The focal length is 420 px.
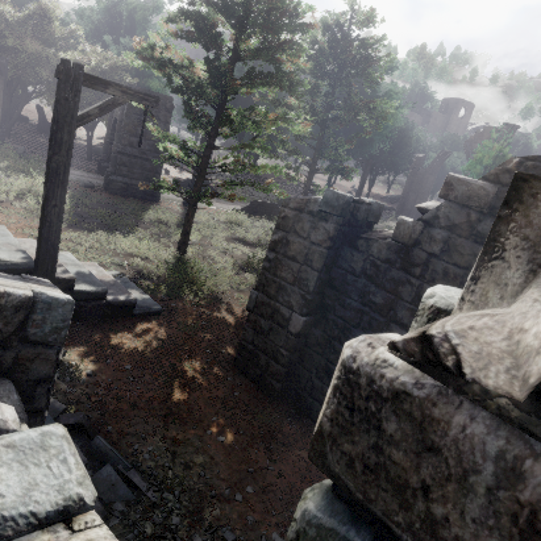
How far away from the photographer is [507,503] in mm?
904

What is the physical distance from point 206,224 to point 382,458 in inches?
720

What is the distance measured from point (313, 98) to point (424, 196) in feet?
76.1

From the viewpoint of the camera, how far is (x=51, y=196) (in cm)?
638

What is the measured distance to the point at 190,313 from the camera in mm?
10529

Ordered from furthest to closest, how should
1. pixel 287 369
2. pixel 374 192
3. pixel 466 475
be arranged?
pixel 374 192 → pixel 287 369 → pixel 466 475

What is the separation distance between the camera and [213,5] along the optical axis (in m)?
12.1

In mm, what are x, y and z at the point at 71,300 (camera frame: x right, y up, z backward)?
(-1774, -267, -3659)

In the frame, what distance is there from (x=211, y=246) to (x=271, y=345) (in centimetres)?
891

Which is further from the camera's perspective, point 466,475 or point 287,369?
point 287,369

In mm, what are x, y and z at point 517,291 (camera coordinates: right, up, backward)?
(671, -57, -1183)

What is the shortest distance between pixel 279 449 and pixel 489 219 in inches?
190

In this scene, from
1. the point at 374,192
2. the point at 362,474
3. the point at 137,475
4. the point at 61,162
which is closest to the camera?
the point at 362,474

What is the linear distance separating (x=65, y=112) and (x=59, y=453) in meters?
5.40

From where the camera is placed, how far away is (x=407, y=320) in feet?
22.4

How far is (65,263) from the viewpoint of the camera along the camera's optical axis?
9378 millimetres

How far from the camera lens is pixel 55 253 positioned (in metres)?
6.73

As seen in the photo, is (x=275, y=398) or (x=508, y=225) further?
(x=275, y=398)

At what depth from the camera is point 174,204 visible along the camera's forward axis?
21660 millimetres

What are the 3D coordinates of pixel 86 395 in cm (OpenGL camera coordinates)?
(-301, -203, -671)

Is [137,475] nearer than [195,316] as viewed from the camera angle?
Yes

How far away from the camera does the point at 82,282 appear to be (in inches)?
341

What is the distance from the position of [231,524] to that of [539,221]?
219 inches
